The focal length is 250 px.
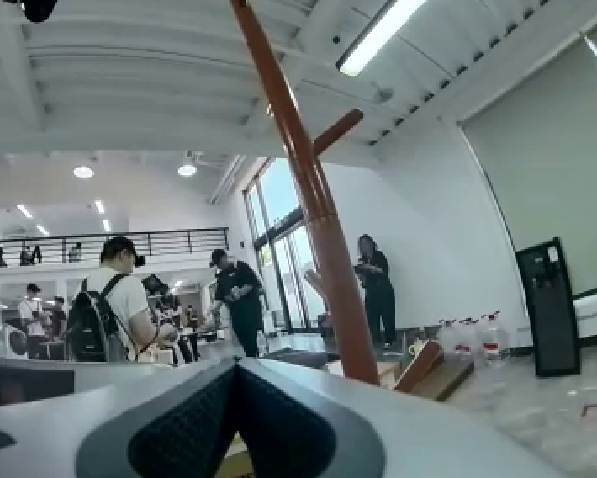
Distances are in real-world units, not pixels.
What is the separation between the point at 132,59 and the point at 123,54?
0.075 metres

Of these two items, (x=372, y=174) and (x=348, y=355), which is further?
(x=372, y=174)

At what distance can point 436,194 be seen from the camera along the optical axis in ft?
10.173

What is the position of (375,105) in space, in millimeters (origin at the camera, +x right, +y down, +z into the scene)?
(925, -1500, 2757)

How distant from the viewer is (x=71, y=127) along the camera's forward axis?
1445mm

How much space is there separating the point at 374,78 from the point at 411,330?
3.105 m

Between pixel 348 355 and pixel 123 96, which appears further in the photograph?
pixel 123 96

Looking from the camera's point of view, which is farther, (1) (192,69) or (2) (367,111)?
(2) (367,111)

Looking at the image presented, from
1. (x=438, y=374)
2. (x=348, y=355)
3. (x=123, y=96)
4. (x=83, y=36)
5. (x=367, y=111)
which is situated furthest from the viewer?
(x=367, y=111)

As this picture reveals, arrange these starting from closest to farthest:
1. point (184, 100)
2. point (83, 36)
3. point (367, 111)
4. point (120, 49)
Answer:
point (83, 36) → point (120, 49) → point (184, 100) → point (367, 111)

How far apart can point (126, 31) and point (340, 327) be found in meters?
2.035

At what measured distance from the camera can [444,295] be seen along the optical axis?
3048mm

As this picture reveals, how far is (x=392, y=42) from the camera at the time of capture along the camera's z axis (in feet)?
6.306

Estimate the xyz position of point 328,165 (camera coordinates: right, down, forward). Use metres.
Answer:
(0.554, -1.279, 4.471)

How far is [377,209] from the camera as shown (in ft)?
12.536

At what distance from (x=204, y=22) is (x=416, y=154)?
2870 mm

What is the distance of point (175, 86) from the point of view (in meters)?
1.739

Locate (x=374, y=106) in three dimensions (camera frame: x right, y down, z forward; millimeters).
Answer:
(908, -1486, 2772)

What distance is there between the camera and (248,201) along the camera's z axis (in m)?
6.959

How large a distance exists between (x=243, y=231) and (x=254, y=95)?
16.396 feet

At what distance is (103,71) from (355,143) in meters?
3.067

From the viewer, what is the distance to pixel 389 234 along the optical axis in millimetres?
3691

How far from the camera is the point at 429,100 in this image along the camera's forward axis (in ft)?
9.416
